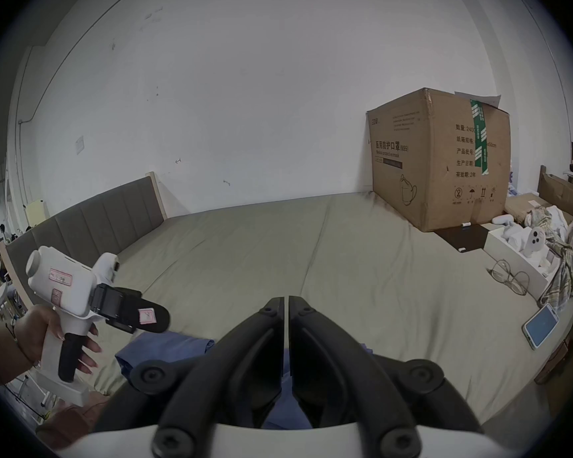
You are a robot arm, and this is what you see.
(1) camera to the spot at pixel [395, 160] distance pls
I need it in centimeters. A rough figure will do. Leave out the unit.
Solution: 72
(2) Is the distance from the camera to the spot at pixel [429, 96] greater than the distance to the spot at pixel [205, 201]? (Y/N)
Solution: N
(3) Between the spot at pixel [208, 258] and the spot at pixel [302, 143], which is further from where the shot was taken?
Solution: spot at pixel [302, 143]
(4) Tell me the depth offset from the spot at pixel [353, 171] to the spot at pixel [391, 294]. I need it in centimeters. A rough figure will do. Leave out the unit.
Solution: -72
